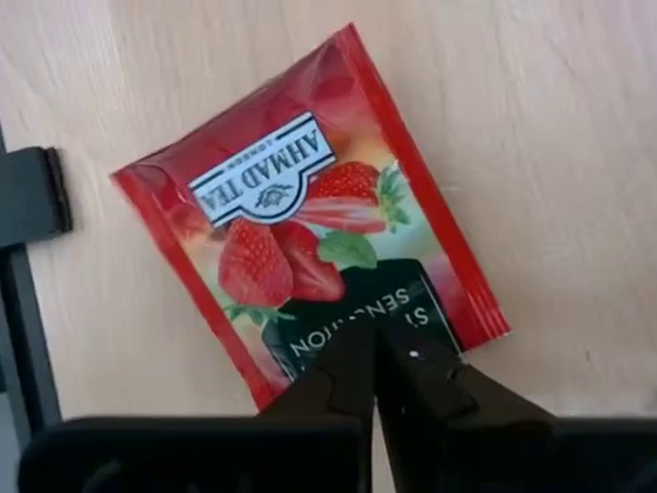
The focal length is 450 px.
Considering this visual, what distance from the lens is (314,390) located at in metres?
0.07

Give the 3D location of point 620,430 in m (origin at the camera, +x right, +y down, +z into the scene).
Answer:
(0.024, 0.015, 0.037)

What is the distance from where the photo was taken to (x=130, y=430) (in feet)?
0.12

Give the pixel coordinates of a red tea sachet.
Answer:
(307,258)

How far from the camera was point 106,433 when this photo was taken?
0.120 feet

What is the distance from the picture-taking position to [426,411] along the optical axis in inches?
2.63

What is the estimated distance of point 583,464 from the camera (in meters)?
0.04

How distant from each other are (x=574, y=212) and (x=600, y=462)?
8.9cm

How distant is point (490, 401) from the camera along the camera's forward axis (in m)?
0.06

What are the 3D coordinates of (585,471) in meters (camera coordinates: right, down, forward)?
(0.022, 0.019, 0.038)

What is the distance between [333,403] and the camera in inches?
2.49

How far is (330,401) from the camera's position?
0.06 meters

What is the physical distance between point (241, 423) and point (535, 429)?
0.03 metres

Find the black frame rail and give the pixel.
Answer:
(22, 329)
